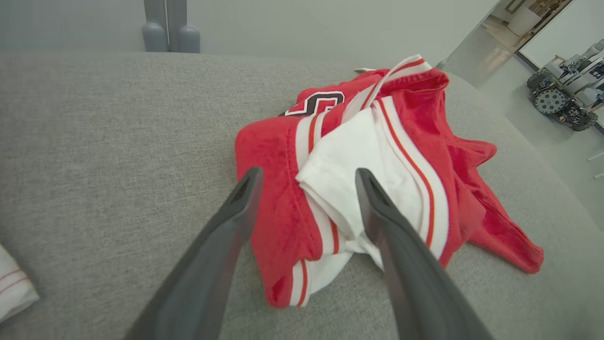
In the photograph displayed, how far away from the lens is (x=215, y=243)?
0.07 meters

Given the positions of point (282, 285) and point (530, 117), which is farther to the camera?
point (530, 117)

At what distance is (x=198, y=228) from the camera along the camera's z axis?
0.466ft

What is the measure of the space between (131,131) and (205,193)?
0.241 ft

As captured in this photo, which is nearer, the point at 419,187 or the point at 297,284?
the point at 297,284

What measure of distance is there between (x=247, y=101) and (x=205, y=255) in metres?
0.18

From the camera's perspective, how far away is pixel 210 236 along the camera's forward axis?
0.229 feet

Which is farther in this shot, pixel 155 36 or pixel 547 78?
pixel 547 78

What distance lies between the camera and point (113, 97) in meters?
0.18

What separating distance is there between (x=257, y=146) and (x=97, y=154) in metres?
0.11

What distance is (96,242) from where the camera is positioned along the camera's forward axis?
120mm

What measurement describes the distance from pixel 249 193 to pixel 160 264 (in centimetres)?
8.2

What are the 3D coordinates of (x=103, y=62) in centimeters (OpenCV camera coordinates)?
(-17.9, -9.2, 19.8)

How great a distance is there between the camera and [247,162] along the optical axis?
0.467 feet

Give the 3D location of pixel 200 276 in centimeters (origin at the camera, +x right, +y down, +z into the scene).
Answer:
(-2.7, 3.0, 6.1)

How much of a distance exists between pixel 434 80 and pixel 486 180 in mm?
213

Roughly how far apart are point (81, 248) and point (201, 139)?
0.10 meters

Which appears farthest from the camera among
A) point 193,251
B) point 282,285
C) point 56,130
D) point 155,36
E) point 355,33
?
point 355,33

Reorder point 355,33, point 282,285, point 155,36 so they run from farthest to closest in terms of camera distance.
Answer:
point 355,33 > point 155,36 > point 282,285

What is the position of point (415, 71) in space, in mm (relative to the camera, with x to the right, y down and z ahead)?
(83, -69, 169)

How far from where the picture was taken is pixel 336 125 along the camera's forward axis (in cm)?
15.4

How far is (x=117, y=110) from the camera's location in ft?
0.56

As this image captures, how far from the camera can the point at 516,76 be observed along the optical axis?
10.020 ft
